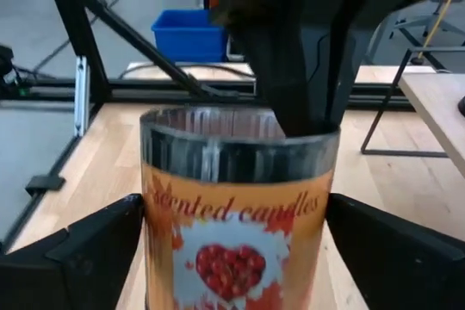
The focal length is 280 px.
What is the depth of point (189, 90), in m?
0.588
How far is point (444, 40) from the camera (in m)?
2.501
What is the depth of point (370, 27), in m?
0.116
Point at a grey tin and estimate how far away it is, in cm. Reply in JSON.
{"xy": [209, 145], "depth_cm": 7.6}
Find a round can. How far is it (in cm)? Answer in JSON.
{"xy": [236, 180], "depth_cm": 7.8}
